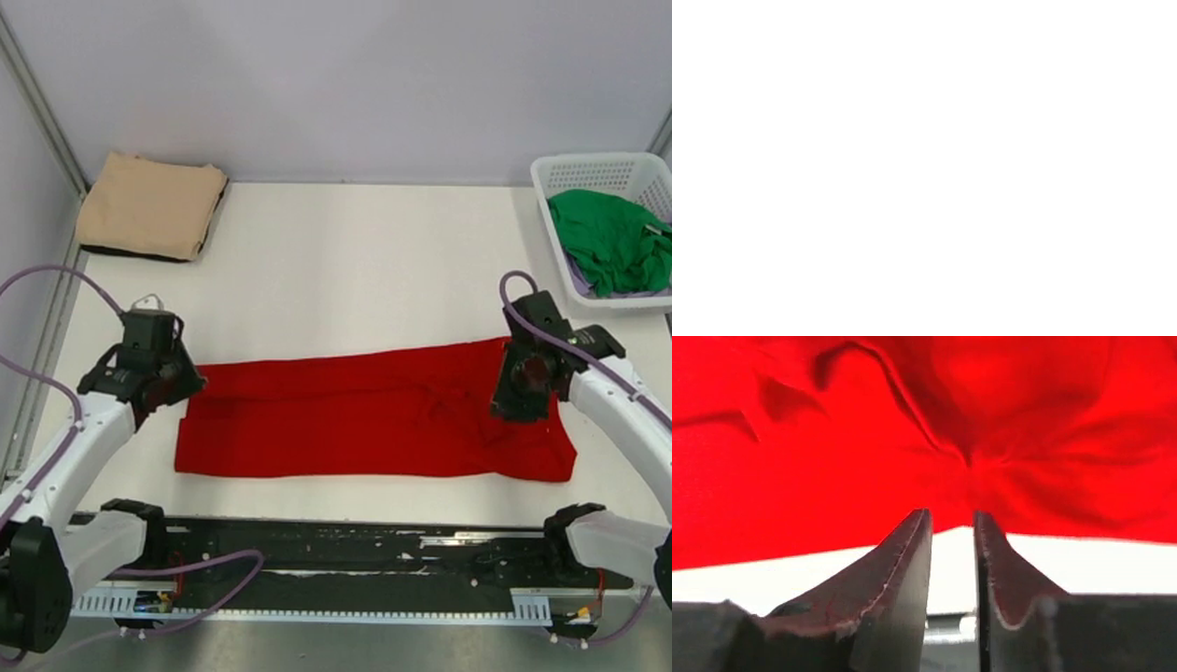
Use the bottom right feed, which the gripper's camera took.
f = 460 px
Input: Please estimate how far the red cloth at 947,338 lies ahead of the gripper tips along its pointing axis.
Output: Approx. 3.3 in.
